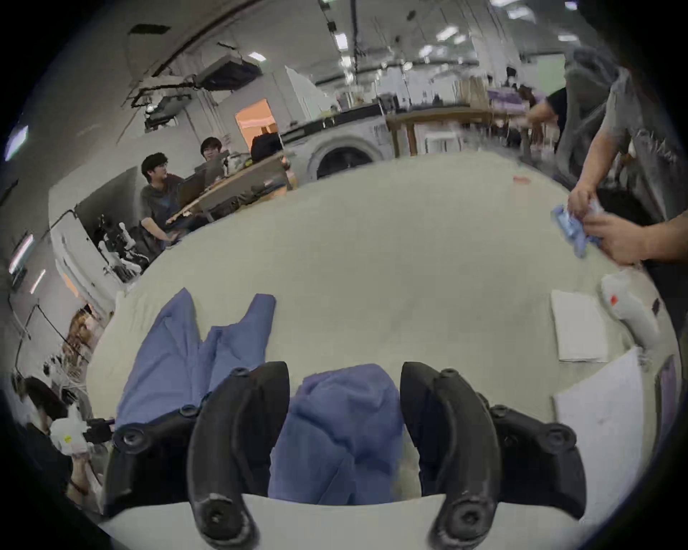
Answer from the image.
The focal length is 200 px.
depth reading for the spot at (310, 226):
0.467 meters
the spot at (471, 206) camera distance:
0.330 meters
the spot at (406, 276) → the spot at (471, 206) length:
0.226 meters
